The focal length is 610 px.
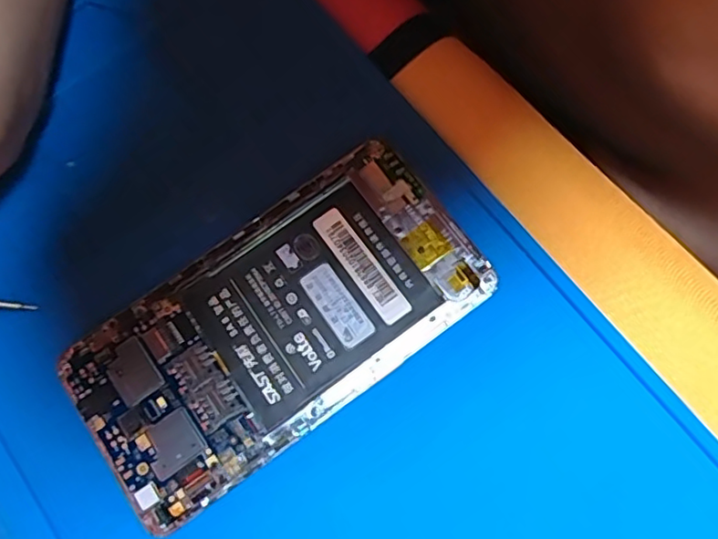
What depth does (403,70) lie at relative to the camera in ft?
0.779

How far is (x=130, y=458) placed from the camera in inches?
7.76

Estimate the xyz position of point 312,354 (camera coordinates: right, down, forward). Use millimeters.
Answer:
(-17, 29, 208)

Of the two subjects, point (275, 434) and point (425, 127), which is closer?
point (275, 434)

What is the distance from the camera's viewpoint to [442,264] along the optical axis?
215 mm

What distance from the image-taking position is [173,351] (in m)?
0.204

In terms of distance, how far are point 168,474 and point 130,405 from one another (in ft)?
0.084

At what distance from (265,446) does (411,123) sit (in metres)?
0.130

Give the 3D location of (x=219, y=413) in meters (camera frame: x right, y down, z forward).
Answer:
(-0.046, 0.047, 0.200)

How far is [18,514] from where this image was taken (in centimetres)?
19.9

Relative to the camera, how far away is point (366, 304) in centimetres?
21.3

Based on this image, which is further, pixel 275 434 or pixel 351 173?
pixel 351 173

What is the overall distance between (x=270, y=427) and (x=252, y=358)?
2.3 centimetres

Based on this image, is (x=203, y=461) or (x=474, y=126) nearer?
(x=203, y=461)

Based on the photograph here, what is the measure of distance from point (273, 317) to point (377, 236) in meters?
0.047

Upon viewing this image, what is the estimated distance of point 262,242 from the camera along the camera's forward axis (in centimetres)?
21.5

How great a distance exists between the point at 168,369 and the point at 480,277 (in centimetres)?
11.1

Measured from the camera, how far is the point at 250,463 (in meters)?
0.198

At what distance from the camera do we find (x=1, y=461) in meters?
0.203

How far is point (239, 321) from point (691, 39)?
0.708ft

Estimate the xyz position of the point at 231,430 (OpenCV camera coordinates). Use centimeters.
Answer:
(-4.2, 5.2, 19.9)
